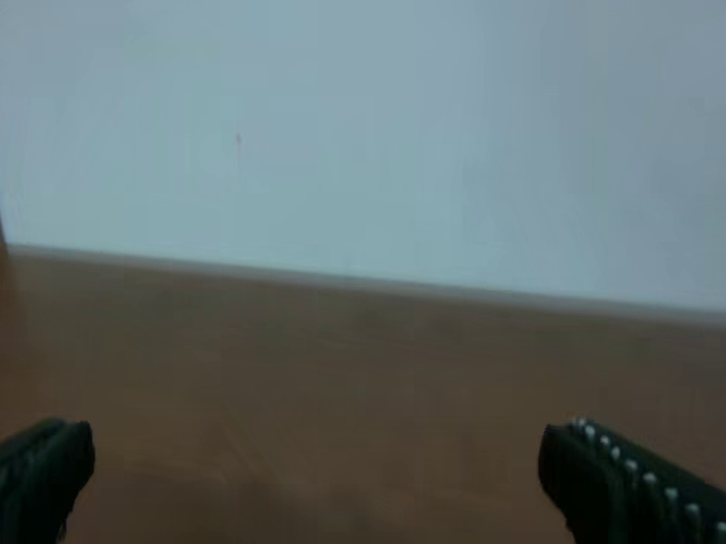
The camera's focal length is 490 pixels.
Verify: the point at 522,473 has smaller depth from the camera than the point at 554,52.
Yes.

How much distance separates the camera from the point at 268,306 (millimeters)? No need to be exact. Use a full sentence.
The distance from the camera to the point at 268,306 is 582 mm.

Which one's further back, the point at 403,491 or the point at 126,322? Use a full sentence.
Of the two, the point at 403,491 and the point at 126,322, the farther is the point at 126,322.

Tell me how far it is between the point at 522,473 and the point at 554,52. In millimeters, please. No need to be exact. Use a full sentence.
A straight line from the point at 522,473 to the point at 554,52 would be 425 mm long.

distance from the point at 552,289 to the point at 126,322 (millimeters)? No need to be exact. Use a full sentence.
The Euclidean distance from the point at 552,289 to the point at 126,322 measures 505 mm.

